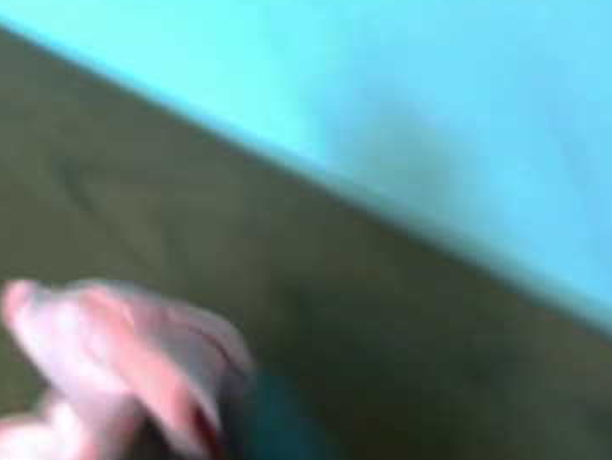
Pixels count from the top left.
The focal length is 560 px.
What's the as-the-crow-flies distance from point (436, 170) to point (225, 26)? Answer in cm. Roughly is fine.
18 cm.
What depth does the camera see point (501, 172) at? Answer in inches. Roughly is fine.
16 in.
